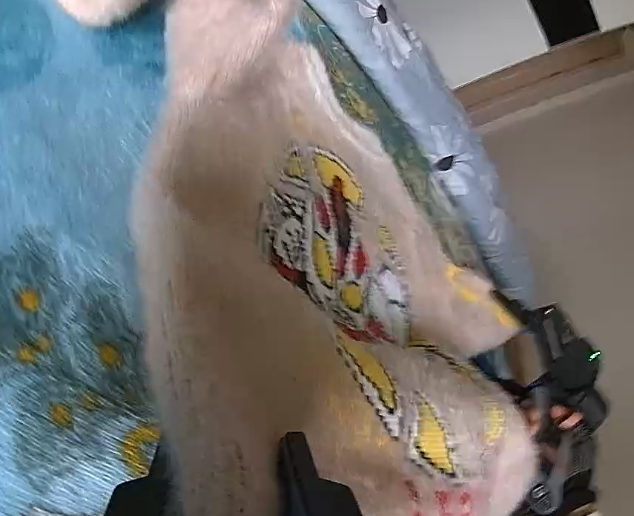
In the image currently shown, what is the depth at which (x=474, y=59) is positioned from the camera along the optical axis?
5.727 feet

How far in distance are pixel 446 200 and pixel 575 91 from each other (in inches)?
126.29

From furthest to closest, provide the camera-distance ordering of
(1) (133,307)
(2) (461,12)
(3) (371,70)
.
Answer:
(2) (461,12), (3) (371,70), (1) (133,307)

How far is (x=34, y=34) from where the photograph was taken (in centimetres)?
15.1

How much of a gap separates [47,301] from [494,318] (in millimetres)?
401

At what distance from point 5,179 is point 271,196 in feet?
0.42

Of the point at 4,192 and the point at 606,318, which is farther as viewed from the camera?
the point at 606,318

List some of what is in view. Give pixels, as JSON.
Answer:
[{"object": "fuzzy cream sweater", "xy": [234, 261]}]

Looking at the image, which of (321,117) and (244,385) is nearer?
(244,385)

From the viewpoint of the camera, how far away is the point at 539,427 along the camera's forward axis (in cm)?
33.3

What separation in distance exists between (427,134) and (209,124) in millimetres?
554

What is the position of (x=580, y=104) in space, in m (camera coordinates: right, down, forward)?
(2.038, -1.199, 2.911)

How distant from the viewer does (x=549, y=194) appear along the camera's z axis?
2750 mm

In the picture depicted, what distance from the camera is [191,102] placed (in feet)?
0.59

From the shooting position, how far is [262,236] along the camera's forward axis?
0.682 feet

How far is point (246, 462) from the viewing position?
0.341 ft

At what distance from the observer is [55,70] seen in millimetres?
155

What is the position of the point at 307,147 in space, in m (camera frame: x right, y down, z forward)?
(-0.004, -0.072, 0.292)
